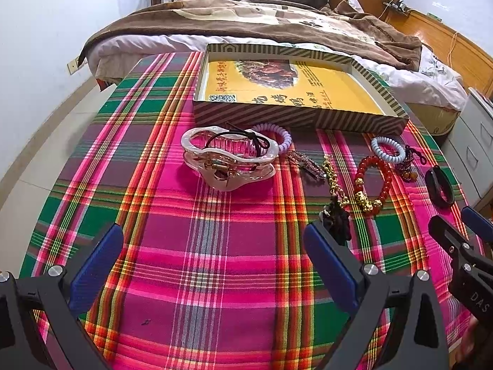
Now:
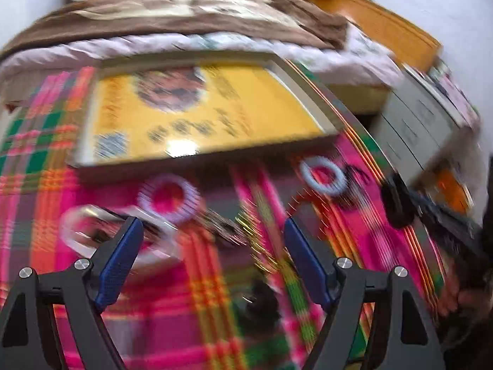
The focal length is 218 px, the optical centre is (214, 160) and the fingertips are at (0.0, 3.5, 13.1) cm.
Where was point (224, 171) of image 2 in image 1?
[313, 133]
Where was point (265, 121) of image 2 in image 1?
[344, 105]
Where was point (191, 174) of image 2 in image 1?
[287, 128]
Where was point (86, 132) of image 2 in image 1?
[199, 91]
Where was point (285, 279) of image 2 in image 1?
[354, 214]
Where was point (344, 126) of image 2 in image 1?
[407, 121]
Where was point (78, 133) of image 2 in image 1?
[192, 90]
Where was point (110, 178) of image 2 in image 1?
[221, 121]
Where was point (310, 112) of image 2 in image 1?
[380, 107]
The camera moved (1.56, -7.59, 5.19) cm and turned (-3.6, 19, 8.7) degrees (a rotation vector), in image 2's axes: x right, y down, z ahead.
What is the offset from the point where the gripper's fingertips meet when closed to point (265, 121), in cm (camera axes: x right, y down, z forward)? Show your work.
In image 1: (344, 105)
Lens distortion: too large to triangulate
Depth by eye ≈ 28.1 cm
Right of the camera ≈ 6.7 cm
Down from the camera ≈ -5.2 cm
From the fingertips = (right, down, depth) - fingertips = (6.7, -5.2, 28.1) - (0.0, 3.5, 13.1) = (6.7, -8.7, 15.0) cm
Between the fingers? no
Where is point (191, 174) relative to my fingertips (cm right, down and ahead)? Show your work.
In image 1: (287, 128)
Lens distortion: small
With the camera's turn undone = (287, 128) rotated by (3.6, -19, -8.7) degrees = (206, 111)
Parallax in y = 111 - 174 = -63 px
Pixels from centre = 111 - 160 = -49 px
Depth = (focal length · move down - pixels from centre · move ahead) / parallax = (218 · (-7.59) - (-49) · 5.19) / (-63) = (-1654.62 - (-254.31)) / (-63) = -1400.31 / (-63) = 22.2 cm
Right of the camera = (x - centre x) · depth / focal length = (191 - 214) · 22.2 / 218 = -2.3 cm
Down from the camera = (y - centre y) · depth / focal length = (174 - 160) · 22.2 / 218 = 1.4 cm
From the fingertips = (right, down, depth) - fingertips = (-2.3, 1.4, 22.2) - (0.0, 3.5, 13.1) = (-2.3, -2.1, 9.1) cm
Between the fingers? no
